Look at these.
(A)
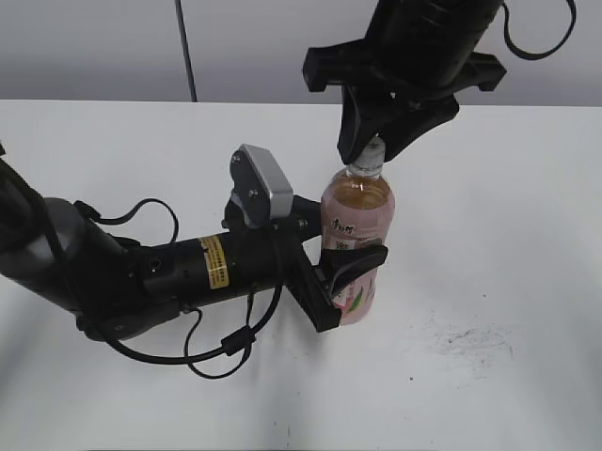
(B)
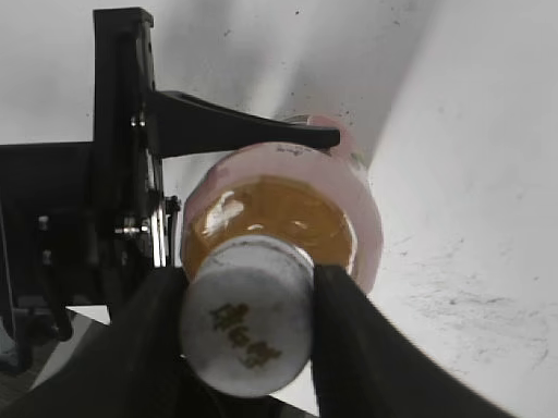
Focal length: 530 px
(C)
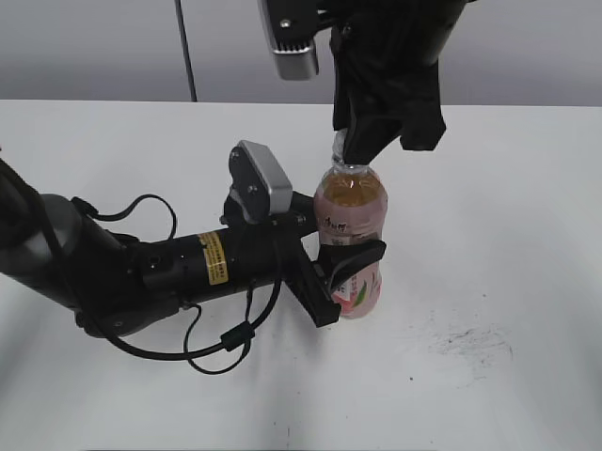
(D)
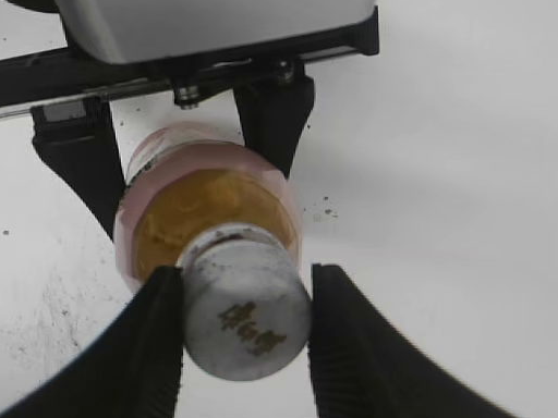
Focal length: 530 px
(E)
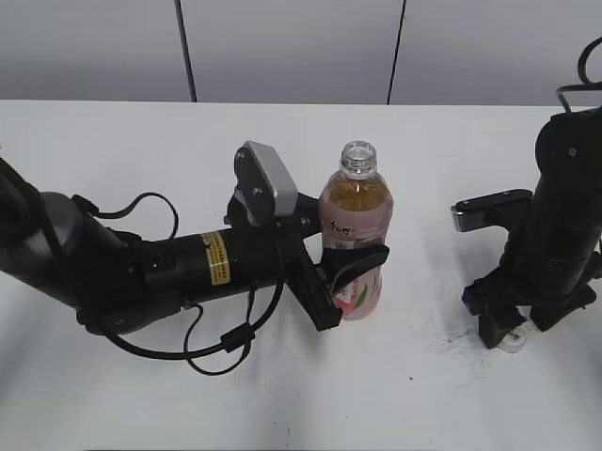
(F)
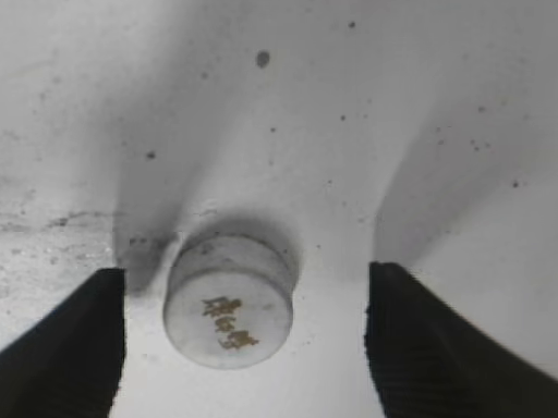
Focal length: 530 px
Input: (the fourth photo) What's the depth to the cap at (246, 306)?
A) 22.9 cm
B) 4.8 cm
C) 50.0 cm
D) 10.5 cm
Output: D) 10.5 cm
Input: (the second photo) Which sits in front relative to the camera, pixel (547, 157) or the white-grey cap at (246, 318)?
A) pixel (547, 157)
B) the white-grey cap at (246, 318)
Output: B) the white-grey cap at (246, 318)
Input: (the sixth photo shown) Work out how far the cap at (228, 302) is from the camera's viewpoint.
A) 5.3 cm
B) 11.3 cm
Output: B) 11.3 cm
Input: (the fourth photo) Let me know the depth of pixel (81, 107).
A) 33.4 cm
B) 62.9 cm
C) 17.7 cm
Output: C) 17.7 cm
